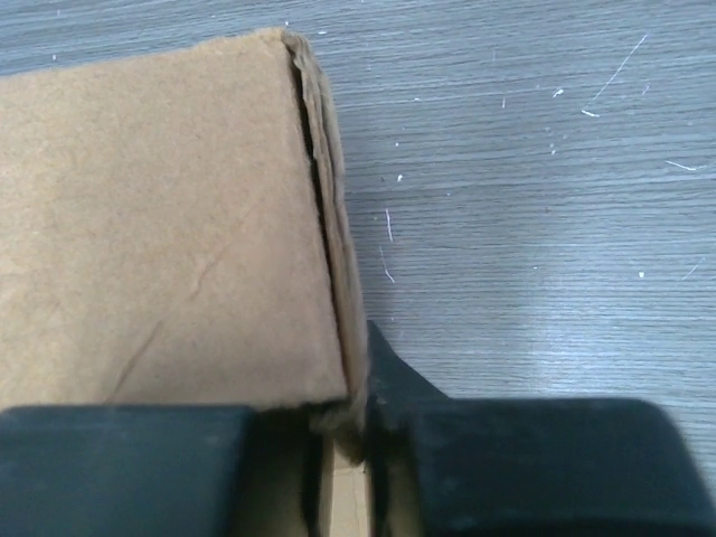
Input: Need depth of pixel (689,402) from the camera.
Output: About 20.1 centimetres
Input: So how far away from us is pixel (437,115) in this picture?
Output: About 22.4 centimetres
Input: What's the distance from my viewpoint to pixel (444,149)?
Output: About 22.3 centimetres
